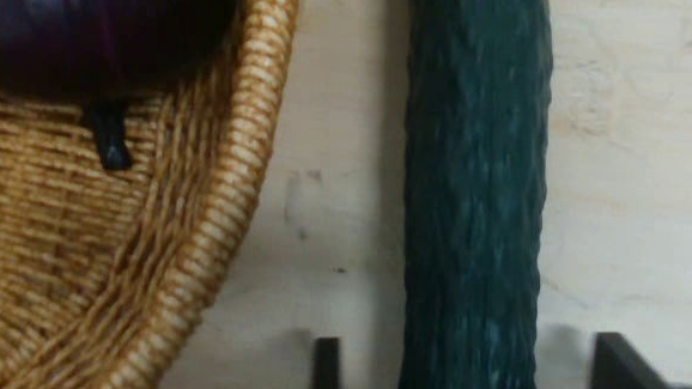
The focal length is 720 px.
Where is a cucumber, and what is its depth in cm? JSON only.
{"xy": [475, 201], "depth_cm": 18.8}
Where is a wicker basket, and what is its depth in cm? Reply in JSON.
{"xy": [145, 330], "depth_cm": 13.9}
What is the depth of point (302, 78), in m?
0.23
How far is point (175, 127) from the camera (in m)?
0.21
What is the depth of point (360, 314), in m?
0.21
